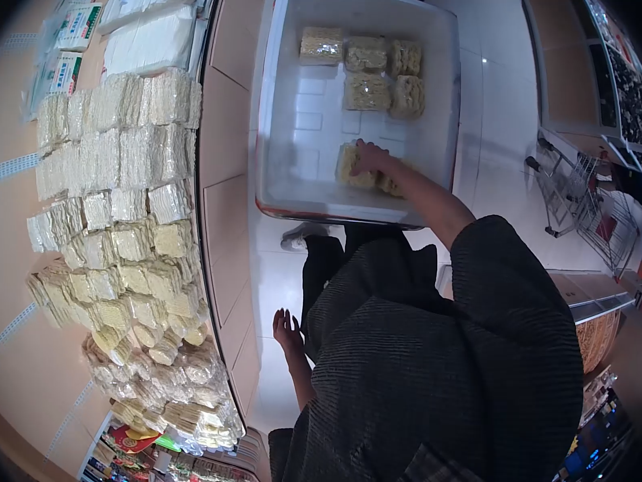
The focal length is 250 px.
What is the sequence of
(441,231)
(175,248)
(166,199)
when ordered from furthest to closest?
(175,248), (166,199), (441,231)

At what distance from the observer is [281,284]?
5.452ft

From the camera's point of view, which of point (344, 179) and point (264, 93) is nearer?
point (264, 93)

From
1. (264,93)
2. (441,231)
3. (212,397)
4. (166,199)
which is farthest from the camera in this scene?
(212,397)

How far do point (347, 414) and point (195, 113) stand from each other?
34.44 inches

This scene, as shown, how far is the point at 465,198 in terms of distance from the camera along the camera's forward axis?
4.897 ft

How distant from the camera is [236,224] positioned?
48.24 inches

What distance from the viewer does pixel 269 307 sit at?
1.768 meters

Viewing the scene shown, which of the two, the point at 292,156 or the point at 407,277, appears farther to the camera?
the point at 292,156

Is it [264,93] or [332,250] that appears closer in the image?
[264,93]

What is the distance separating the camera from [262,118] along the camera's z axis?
477 millimetres

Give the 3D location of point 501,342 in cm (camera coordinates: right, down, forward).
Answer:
(17.0, 9.4, 17.2)

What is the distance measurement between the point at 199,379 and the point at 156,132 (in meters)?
0.991

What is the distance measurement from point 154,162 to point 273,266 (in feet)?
3.836

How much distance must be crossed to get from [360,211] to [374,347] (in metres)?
0.305

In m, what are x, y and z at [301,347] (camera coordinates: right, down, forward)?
(-0.057, 0.316, 0.686)

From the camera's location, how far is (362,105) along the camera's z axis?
62.8 centimetres

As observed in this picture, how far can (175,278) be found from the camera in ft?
2.297

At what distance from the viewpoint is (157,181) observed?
1.839ft

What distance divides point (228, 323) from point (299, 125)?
102.2 cm

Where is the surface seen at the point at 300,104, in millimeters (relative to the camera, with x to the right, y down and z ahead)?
(-62, -434, 697)

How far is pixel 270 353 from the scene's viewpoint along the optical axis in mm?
2006

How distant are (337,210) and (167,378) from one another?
97.9 cm
